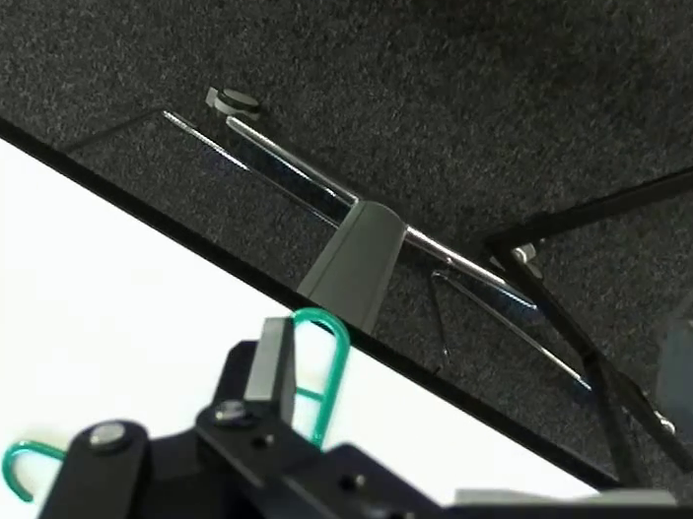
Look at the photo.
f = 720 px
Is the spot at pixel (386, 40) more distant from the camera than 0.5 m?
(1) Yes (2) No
1

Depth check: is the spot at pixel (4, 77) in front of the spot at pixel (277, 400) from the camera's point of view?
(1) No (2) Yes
1

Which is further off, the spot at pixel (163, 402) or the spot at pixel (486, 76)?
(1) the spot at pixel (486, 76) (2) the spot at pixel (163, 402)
1

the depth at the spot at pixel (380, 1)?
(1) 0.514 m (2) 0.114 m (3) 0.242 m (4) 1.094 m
4

